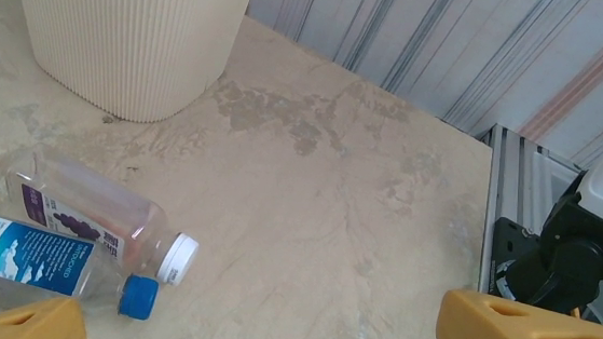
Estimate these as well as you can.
(1) Suppose the white cap near (182, 253) and the white-capped bottle near (65, 195) swapped spots. In the image, which side of the white-capped bottle near (65, 195) would the white cap near (182, 253) then be on: left or right?
Solution: left
(2) When the white-capped bottle near (65, 195) is pulled away from the white cap near (182, 253), which side of the white-capped bottle near (65, 195) goes last, right or left?
Solution: right
